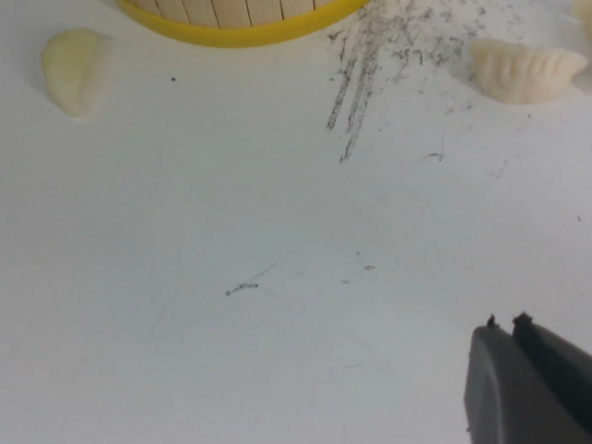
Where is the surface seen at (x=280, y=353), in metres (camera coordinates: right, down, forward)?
(-0.007, 0.062, 0.263)

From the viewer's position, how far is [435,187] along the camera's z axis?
0.950 feet

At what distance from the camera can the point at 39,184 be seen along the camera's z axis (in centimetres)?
32.4

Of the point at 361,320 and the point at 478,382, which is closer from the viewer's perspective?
the point at 478,382

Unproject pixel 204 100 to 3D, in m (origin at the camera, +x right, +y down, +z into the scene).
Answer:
(-0.055, -0.072, 0.334)

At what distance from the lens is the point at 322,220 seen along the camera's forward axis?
0.29m

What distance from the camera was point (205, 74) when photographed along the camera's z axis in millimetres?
343

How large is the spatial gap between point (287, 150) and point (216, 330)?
0.11m

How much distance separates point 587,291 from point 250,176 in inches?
6.87

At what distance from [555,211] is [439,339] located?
86mm

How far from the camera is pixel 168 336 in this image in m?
0.27

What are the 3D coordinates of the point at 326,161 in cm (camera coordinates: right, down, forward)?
(1.7, -3.3, 30.5)

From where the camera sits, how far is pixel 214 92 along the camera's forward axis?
0.34m

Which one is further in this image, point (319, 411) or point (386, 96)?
point (386, 96)

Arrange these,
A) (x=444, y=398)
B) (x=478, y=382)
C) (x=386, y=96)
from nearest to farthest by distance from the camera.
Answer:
1. (x=478, y=382)
2. (x=444, y=398)
3. (x=386, y=96)

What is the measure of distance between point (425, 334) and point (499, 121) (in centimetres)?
12.4

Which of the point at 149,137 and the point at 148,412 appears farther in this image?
the point at 149,137

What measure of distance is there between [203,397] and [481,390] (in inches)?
7.50

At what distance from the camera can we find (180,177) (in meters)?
0.31

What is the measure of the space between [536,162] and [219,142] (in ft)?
0.56

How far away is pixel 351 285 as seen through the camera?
0.27 meters

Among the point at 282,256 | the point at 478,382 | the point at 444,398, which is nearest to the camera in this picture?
the point at 478,382

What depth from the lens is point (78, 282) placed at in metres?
0.29
